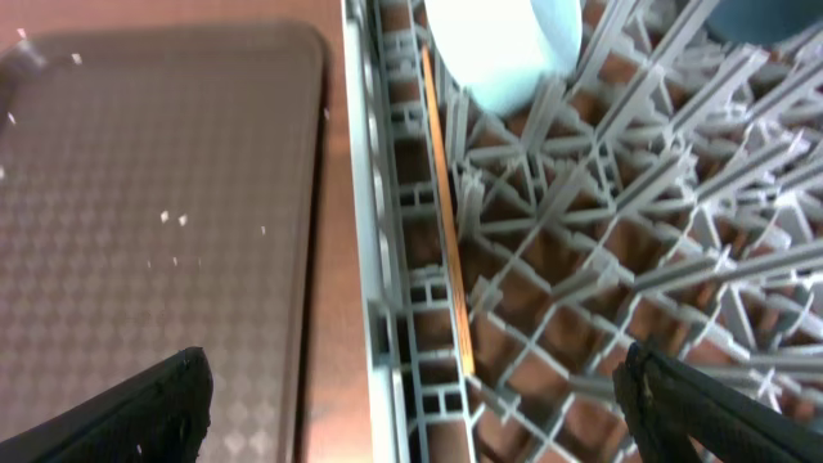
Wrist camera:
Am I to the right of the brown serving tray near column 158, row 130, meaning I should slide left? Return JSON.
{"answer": true}
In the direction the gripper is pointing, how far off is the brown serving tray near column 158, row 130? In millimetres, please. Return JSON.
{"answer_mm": 271}
